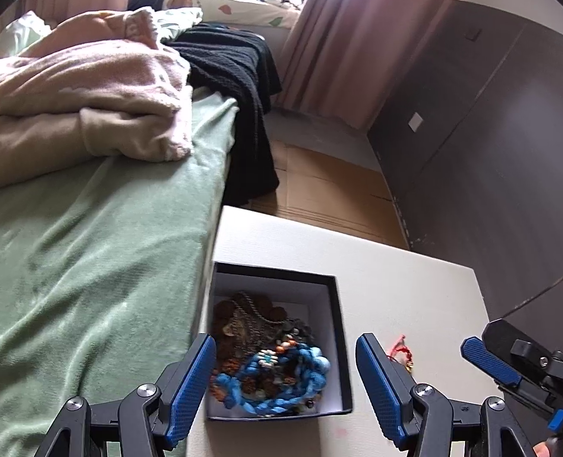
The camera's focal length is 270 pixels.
Operator: The point at (323, 143) closer than 700 mm to the lens?
Robot: no
Operator: Which has more distance from the camera: the point at (303, 203) or the point at (181, 406)?
Robot: Comparing the point at (181, 406) with the point at (303, 203), the object at greater depth is the point at (303, 203).
Operator: Which is farther from the spot the photo was taken from, the point at (329, 106) or the point at (474, 315)?
Robot: As for the point at (329, 106) and the point at (474, 315), the farther away is the point at (329, 106).
Operator: What's the range from the camera to the point at (416, 108)?
Robot: Relative to the camera, the point at (416, 108) sits at a depth of 1159 mm.
